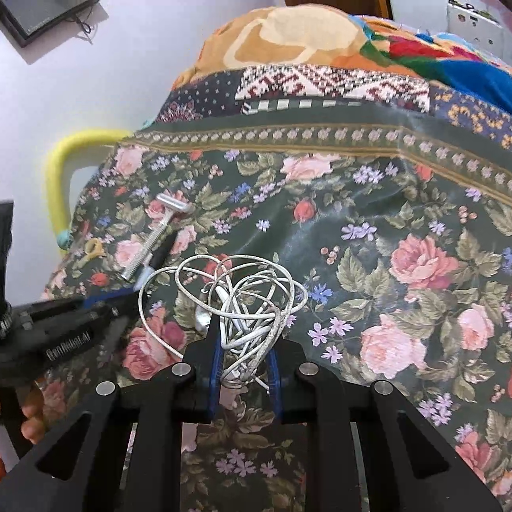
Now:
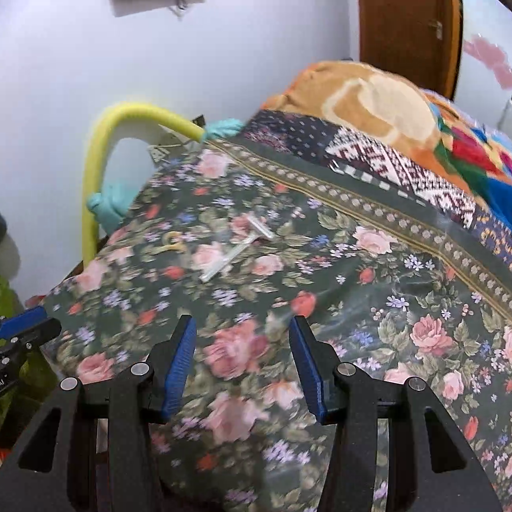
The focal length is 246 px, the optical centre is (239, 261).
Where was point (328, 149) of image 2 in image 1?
[236, 96]
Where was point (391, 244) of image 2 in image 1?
[332, 163]
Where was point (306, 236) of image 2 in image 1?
[224, 192]
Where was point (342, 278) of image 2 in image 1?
[264, 223]
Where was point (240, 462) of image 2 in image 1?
[193, 477]
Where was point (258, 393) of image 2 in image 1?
hidden
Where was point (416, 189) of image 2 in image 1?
[344, 91]
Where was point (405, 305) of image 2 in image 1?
[371, 232]
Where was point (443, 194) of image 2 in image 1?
[380, 85]
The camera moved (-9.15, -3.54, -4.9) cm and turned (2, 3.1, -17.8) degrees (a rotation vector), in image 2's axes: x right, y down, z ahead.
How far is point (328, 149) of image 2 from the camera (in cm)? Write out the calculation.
In image 1: (236, 96)
Lens distortion: too large to triangulate
Depth by eye: about 34.6 cm
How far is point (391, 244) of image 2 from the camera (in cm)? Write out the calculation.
In image 1: (332, 163)
Lens distortion: too large to triangulate
Depth by eye: about 26.9 cm
